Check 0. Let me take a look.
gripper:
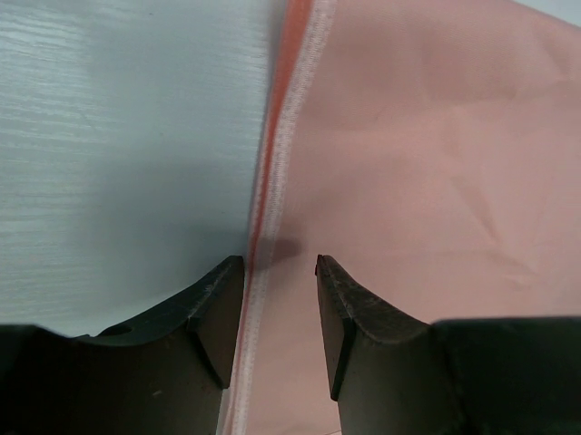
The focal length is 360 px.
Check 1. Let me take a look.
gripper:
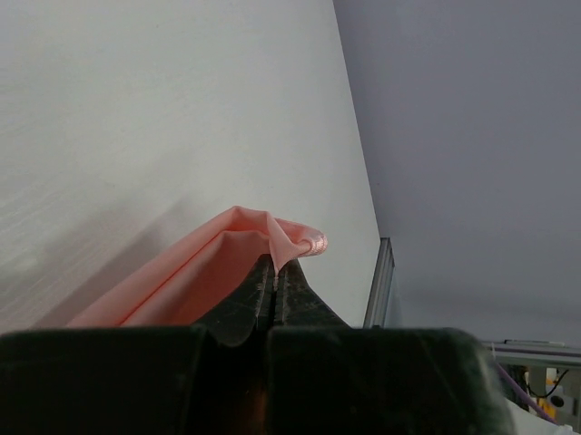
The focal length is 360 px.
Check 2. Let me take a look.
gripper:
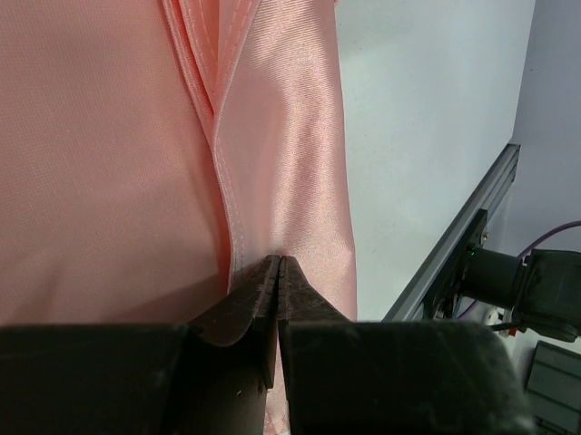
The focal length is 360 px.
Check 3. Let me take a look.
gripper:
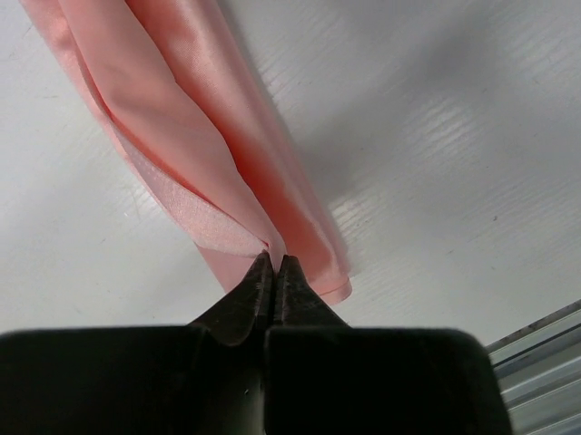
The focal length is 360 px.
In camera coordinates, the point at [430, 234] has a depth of 20 centimetres.
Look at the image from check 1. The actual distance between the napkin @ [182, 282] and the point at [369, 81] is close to 47 centimetres.
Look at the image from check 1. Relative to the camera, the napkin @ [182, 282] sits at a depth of 15 centimetres.
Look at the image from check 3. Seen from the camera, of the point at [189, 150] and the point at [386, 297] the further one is the point at [386, 297].
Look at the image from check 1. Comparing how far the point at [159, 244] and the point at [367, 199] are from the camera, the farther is the point at [367, 199].
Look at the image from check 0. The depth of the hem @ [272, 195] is 14 centimetres.
